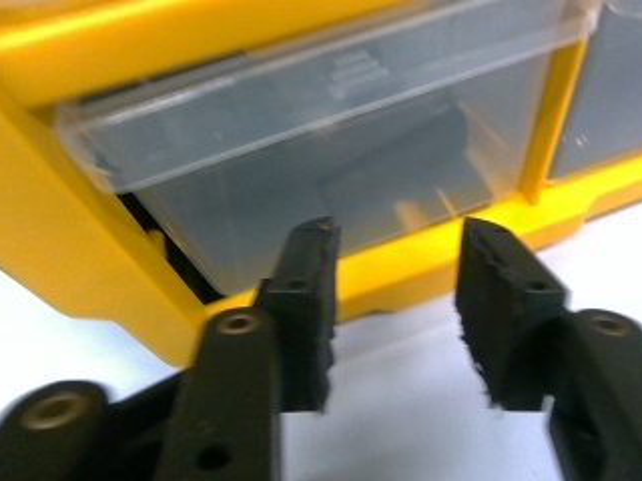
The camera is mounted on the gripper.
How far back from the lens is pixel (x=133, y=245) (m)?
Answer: 0.104
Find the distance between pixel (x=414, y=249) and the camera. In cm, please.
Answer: 14.7
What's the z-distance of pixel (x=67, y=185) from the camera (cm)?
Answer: 8.4
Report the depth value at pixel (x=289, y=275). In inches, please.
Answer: 3.3
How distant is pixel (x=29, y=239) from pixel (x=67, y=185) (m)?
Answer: 0.016
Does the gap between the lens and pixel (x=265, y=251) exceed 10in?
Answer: no
